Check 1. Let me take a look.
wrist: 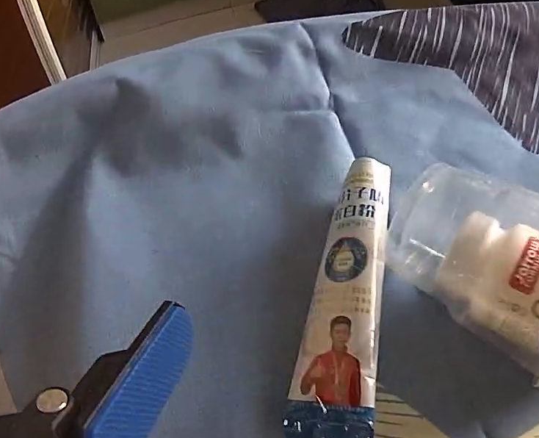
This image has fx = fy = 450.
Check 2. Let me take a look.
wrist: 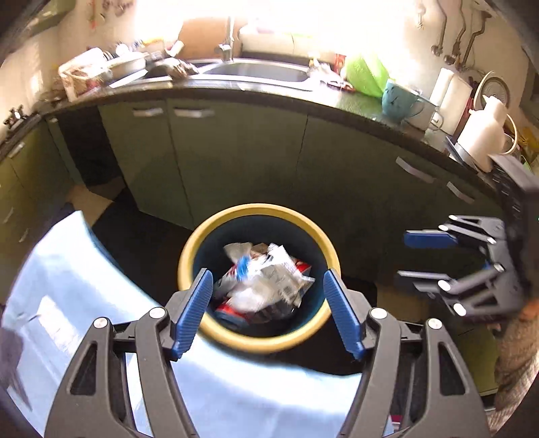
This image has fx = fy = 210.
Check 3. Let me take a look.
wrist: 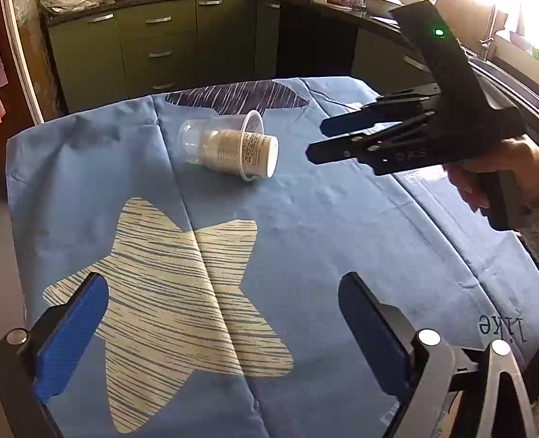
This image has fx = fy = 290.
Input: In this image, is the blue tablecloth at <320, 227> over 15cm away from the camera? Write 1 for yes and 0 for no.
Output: 1
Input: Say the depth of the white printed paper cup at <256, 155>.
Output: roughly 29.2cm
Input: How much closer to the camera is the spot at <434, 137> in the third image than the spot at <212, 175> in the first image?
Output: 8.1cm
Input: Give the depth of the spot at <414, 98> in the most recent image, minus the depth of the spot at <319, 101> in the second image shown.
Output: -15.9cm
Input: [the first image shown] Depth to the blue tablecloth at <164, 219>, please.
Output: roughly 23.2cm
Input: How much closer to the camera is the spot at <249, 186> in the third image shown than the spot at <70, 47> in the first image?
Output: 88.2cm
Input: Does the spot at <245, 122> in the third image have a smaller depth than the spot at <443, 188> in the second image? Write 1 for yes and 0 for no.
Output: 1
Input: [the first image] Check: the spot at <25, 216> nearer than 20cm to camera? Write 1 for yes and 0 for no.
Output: 0
